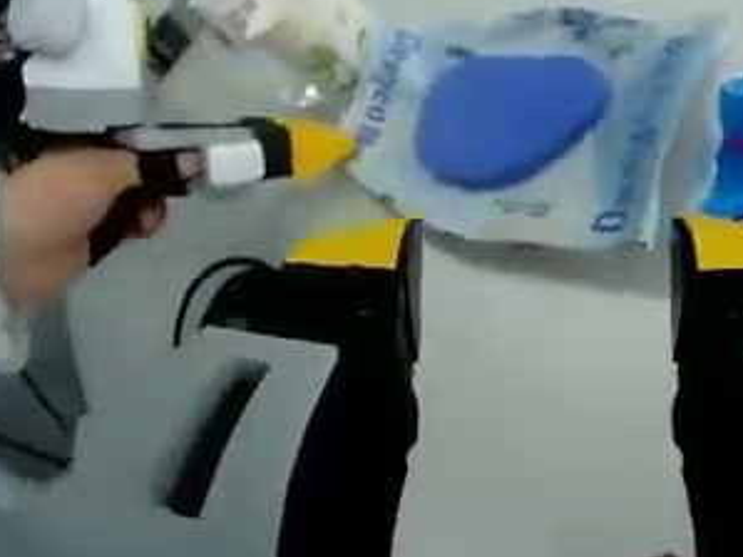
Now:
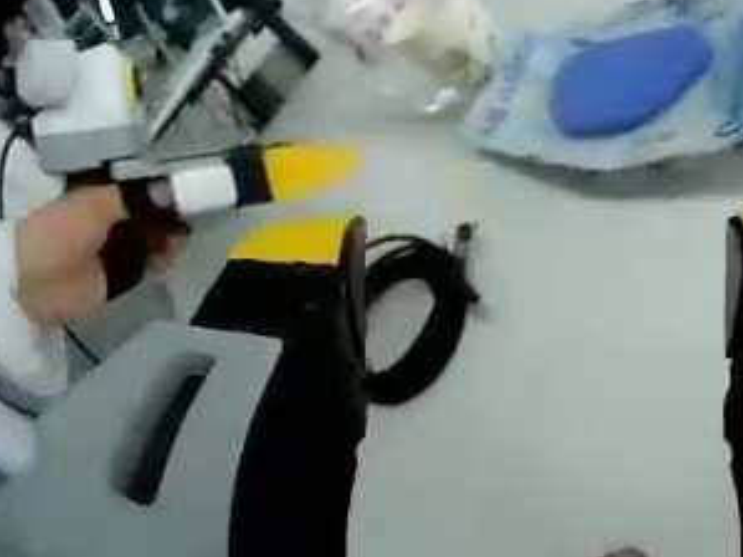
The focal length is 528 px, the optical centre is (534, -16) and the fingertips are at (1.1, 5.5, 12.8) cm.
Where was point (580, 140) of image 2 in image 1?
[442, 188]
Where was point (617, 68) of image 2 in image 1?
[496, 97]
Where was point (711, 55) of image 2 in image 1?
[608, 103]
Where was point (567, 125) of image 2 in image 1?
[431, 164]
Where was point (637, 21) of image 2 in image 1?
[525, 37]
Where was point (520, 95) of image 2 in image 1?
[391, 115]
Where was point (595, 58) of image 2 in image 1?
[472, 77]
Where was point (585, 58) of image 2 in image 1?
[461, 75]
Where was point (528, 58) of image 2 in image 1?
[399, 66]
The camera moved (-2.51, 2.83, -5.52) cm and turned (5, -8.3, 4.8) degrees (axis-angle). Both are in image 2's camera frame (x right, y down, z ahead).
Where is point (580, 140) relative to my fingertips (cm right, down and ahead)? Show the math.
In image 1: (442, 188)
Lens distortion: small
Without the rotation = (442, 188) rotated by (-5, 8.3, -4.8) degrees = (537, 244)
Parallax in y = 244 - 140 = 104 px
Pixels from centre = 244 - (-16) = 260 px
Depth = (focal length × move down - pixels from centre × move ahead) / parallax = (528 × 2.83 - 260 × (-5.52)) / 104 = (1494.24 - (-1435.2)) / 104 = 2929.44 / 104 = 28.2 cm
Right of the camera ≈ 2.5 cm
Down from the camera ≈ 8.6 cm
From the fingertips = (right, down, depth) - fingertips = (2.5, 8.6, 28.2) - (1.1, 5.5, 12.8) = (1.4, 3.1, 15.4) cm
Would the fingertips close on that exact spot? no
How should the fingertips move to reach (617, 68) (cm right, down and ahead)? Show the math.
In image 1: (496, 97)
Lens distortion: small
Without the rotation = (496, 97) rotated by (-5, 8.3, -4.8) degrees = (584, 146)
Parallax in y = 146 - 68 = 78 px
Pixels from centre = 146 - (-16) = 162 px
Depth = (focal length × move down - pixels from centre × move ahead) / parallax = (528 × 2.83 - 162 × (-5.52)) / 78 = (1494.24 - (-894.24)) / 78 = 2388.48 / 78 = 30.6 cm
Right of the camera = (x - centre x) × depth / focal length = (617 - 534) × 30.6 / 528 = 4.8 cm
Down from the camera = (y - centre y) × depth / focal length = (68 - (-16)) × 30.6 / 528 = 4.9 cm
From the fingertips = (right, down, depth) - fingertips = (4.8, 4.9, 30.6) - (1.1, 5.5, 12.8) = (3.7, -0.6, 17.8) cm
Would the fingertips close on that exact spot? no
